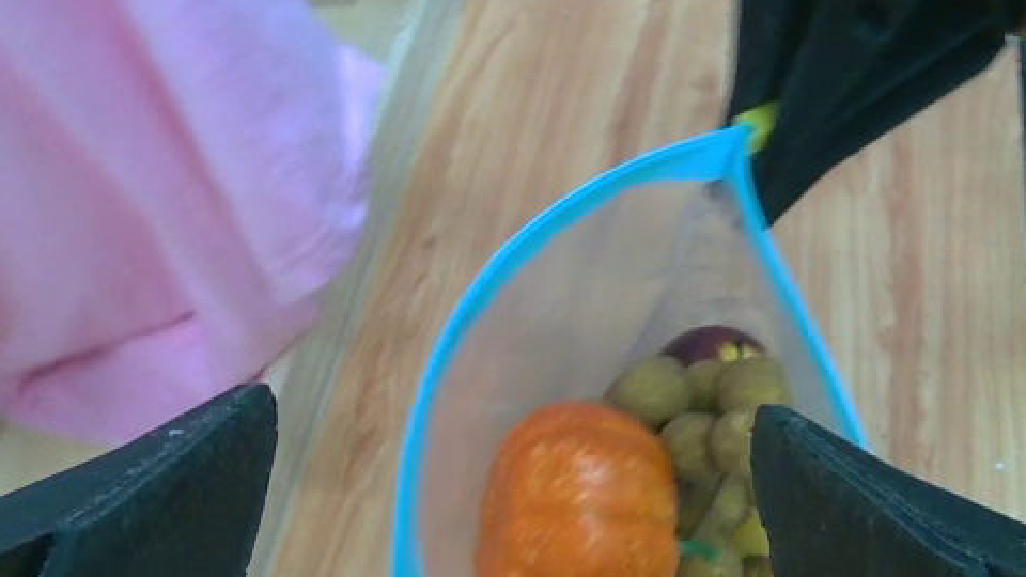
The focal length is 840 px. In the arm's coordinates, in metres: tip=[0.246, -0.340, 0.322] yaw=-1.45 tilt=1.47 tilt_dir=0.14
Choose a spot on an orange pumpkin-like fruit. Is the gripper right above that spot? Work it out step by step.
Orange pumpkin-like fruit: pixel (578, 548)
Going straight down, the gripper lands at: (585, 560)
Gap right in the image ≈ -0.002 m
Gap up in the image ≈ 0.003 m
Image right, in the arm's axes = (cos(yaw), sin(yaw)) = (cos(-1.45), sin(-1.45)) = (0.121, -0.993)
Image up, in the arm's axes = (-sin(yaw), cos(yaw)) = (0.993, 0.121)
Move = gap right × image right + gap up × image up = -0.002 × (0.121, -0.993) + 0.003 × (0.993, 0.121) = (0.003, 0.002) m
Goal = tip + move = (0.246, -0.340) + (0.003, 0.002) = (0.249, -0.338) m
Length of the move = √(0.003² + 0.002²) = 0.004 m
Lined up (within 0.02 m)? 0.004 < 0.02, so yes
